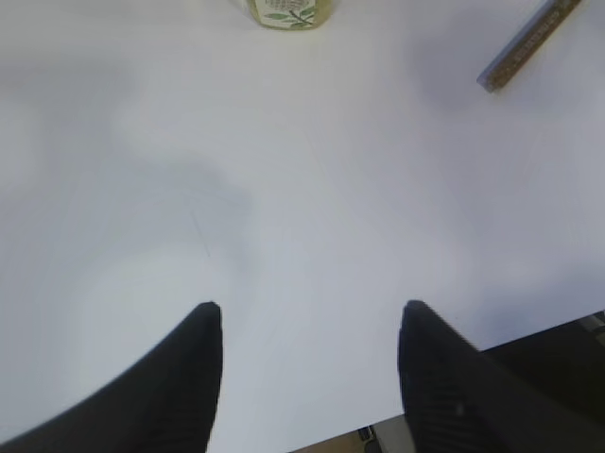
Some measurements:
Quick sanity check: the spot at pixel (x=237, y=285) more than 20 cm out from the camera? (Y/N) Y
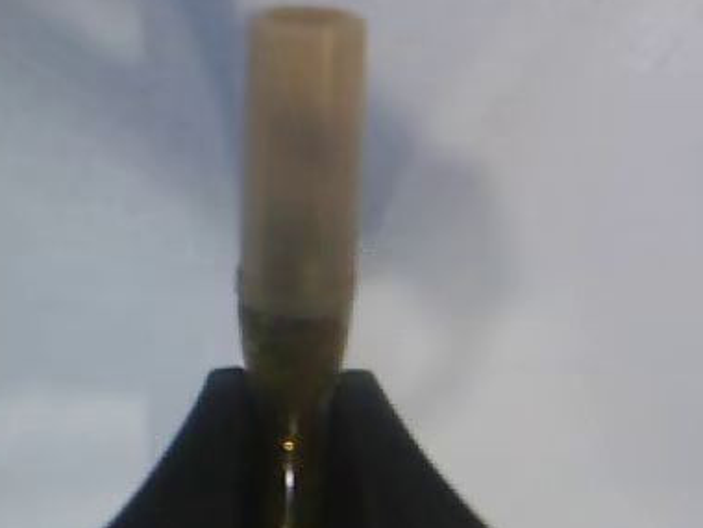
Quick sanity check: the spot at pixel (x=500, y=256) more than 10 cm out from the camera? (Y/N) Y
